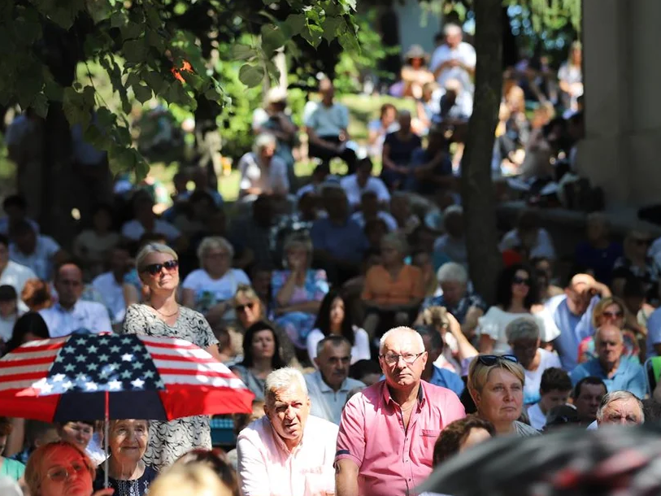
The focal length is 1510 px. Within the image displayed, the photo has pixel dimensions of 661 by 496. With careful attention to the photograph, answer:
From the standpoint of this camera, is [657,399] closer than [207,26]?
Yes

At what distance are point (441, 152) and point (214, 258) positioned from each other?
815 centimetres

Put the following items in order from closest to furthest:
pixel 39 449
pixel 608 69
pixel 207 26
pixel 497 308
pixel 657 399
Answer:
pixel 39 449
pixel 657 399
pixel 497 308
pixel 207 26
pixel 608 69

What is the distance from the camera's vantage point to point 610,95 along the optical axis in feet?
60.0

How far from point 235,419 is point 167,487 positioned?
19.7 feet

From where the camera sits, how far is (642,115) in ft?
58.8

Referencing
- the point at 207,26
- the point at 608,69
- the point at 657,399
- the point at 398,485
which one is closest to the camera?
the point at 398,485

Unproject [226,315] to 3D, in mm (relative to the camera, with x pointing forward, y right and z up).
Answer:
(13199, -907, -585)

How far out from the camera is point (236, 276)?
45.4 ft

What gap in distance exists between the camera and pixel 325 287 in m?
14.4

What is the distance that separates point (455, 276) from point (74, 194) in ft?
24.7

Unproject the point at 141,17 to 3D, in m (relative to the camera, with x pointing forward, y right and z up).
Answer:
(8.13, -1.01, 1.23)

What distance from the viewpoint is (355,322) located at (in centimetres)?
1291

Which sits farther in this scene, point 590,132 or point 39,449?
point 590,132

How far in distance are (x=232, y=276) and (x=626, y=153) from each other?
21.1 ft

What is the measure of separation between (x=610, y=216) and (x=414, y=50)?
37.9 ft

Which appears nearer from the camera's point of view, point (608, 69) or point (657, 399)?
point (657, 399)

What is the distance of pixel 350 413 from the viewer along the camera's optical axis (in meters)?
7.67

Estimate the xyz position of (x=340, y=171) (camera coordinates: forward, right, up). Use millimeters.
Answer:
(22343, 144, 1134)

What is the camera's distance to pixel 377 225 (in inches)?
668

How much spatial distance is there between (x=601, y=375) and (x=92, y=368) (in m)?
5.51

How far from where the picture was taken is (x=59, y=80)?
636 inches

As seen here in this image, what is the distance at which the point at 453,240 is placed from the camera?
16.5 metres
